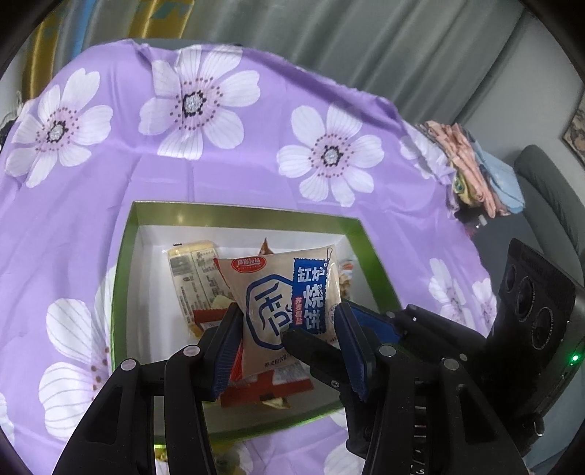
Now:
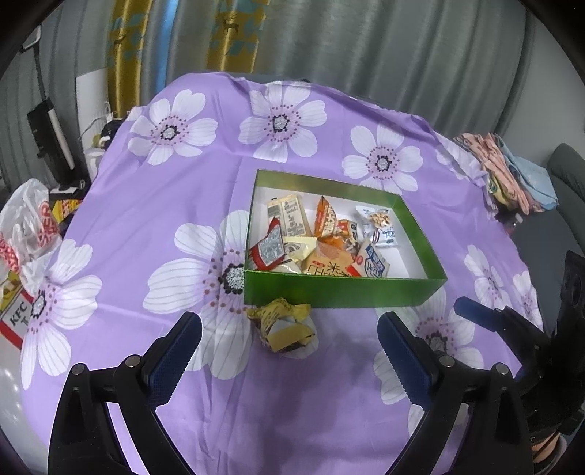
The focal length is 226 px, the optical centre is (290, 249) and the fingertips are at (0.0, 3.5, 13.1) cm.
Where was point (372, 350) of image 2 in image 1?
[321, 453]
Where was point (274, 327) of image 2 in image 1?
out of view
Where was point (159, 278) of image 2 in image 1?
[49, 392]
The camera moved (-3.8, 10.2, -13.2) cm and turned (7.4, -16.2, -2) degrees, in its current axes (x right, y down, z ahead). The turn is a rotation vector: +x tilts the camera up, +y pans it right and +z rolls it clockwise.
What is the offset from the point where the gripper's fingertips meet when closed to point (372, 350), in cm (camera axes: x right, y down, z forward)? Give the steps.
Match in image 1: (321, 453)
Lens distortion: too large to triangulate
Depth ≈ 24.6 cm
Right of the camera ≈ 10.1 cm
Down from the camera ≈ 12.5 cm
Offset = (right, down, depth) - fingertips = (10.1, 12.5, 24.6) - (0.0, 3.5, 13.1) = (10.1, 9.0, 11.5) cm
Between the fingers? no
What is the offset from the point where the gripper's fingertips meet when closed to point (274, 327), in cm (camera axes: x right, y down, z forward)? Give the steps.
Match in image 1: out of view, so can't triangulate
Depth ≈ 20.0 cm
Right of the camera ≈ -1.5 cm
Down from the camera ≈ 7.2 cm
Offset = (right, down, depth) - fingertips = (-1.5, 7.2, 20.0) - (0.0, 3.5, 13.1) = (-1.5, 3.7, 6.9) cm
Between the fingers? no
